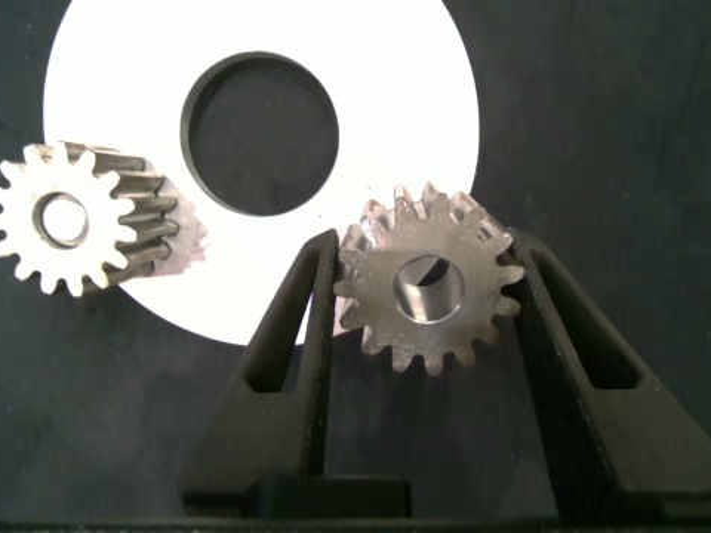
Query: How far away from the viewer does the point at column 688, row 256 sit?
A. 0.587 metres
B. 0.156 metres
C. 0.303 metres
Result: B. 0.156 metres
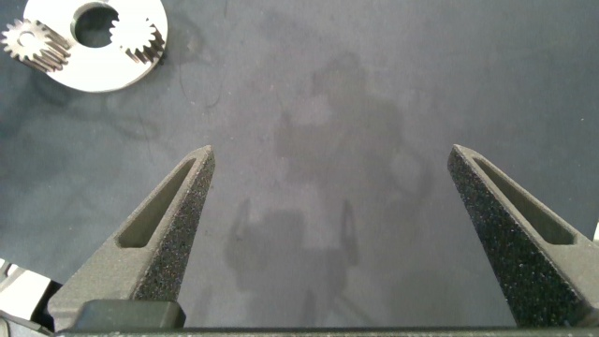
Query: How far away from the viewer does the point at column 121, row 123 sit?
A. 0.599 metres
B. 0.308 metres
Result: B. 0.308 metres
